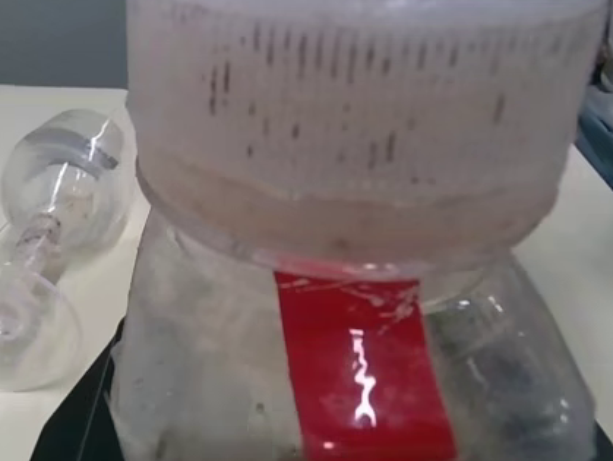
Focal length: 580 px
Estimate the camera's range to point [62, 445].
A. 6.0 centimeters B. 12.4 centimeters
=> A
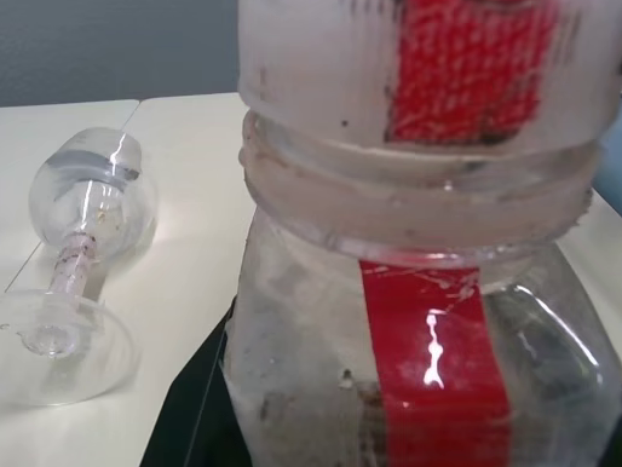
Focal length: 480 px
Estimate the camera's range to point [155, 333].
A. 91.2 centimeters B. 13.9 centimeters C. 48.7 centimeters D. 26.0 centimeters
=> D
